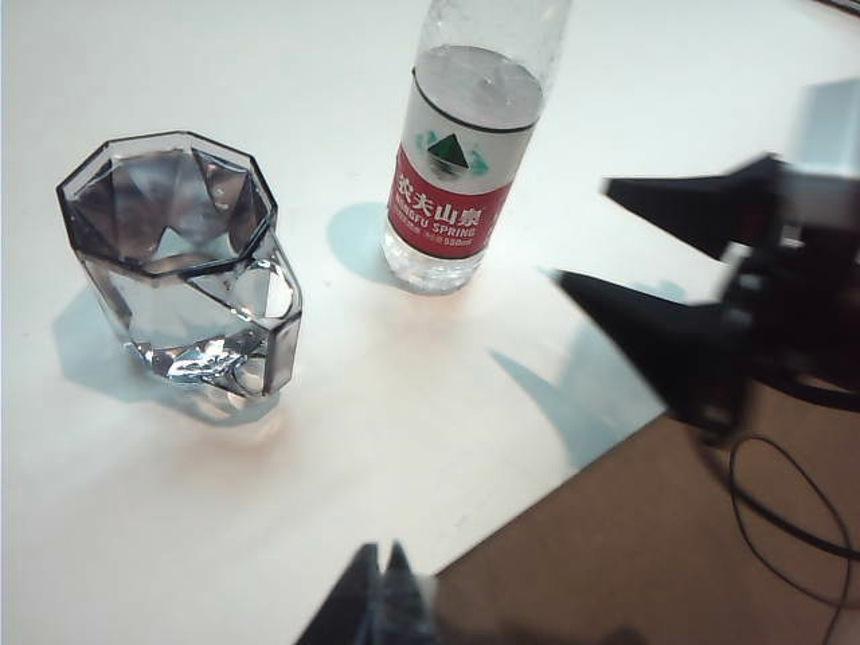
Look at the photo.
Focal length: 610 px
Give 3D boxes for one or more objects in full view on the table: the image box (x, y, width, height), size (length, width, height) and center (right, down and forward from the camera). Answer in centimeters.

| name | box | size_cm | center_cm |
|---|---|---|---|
| clear glass mug | [56, 132, 246, 267] | [9.8, 7.4, 10.3] | [-10.2, -1.7, 28.7] |

